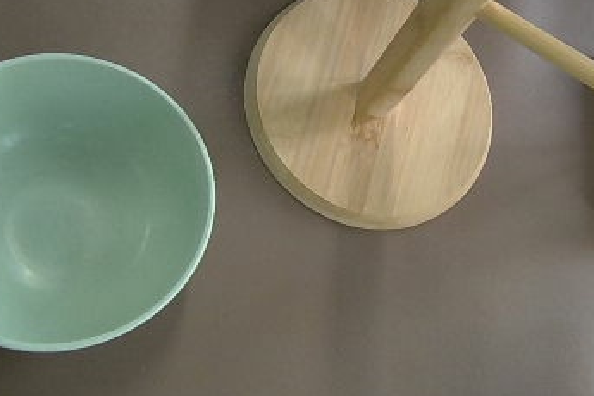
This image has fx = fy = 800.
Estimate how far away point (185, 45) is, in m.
0.446
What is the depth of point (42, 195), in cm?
38.5
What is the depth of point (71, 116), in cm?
38.2
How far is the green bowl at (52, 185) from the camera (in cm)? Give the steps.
Actual size ≈ 13.2 cm
Edges: (50, 54), (50, 350)
Size in the image = 350 − 54 = 296 px
Depth = focal length × actual size / size in the image = 800 × 13.2 / 296 = 35.7 cm
